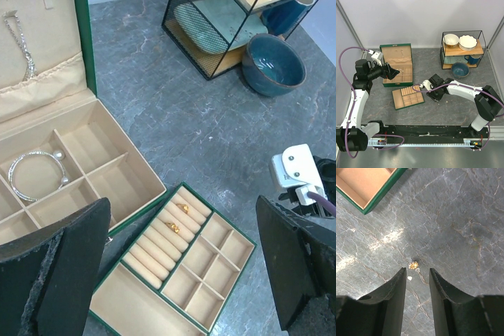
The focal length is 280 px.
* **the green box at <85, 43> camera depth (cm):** 34.0
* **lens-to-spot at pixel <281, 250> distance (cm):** 10.7
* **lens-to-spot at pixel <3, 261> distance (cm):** 6.9
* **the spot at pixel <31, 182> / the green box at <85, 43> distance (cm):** 19.4
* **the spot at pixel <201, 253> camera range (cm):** 40.6
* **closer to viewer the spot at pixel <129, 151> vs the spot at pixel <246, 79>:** spot at pixel <129, 151>
